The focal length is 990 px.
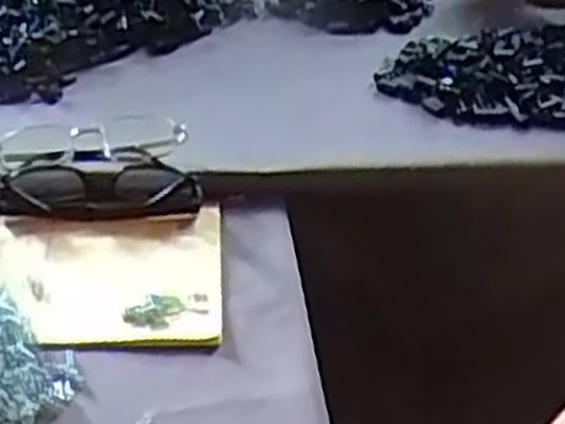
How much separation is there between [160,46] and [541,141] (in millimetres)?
337

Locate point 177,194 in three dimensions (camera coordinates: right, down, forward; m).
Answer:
(-0.070, -0.011, 0.657)

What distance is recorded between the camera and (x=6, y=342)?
0.528 metres

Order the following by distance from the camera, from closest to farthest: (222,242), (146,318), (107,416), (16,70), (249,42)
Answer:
(107,416), (146,318), (222,242), (16,70), (249,42)

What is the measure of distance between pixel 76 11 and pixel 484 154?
0.373m

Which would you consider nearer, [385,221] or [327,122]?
[385,221]

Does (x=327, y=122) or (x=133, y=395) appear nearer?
(x=133, y=395)

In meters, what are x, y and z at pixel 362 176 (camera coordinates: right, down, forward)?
(0.056, -0.025, 0.696)

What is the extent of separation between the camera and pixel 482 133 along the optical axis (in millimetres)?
748

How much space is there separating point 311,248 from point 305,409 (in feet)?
0.678

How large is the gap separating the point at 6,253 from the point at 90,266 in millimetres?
57

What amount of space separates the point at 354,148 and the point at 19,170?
27.3 cm

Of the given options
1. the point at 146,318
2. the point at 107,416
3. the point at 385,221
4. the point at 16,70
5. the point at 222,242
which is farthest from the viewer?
the point at 16,70

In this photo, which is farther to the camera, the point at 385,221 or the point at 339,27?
the point at 339,27

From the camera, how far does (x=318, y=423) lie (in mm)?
496

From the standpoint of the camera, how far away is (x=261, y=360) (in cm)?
54.4

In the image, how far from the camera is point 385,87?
2.659 ft

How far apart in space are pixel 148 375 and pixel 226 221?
16.0cm

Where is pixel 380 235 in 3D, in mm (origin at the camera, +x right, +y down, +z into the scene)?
(70, 17, 714)

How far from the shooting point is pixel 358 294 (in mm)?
725

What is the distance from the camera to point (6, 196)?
0.637 meters

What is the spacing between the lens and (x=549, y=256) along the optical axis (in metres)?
0.752

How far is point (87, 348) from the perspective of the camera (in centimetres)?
54.1
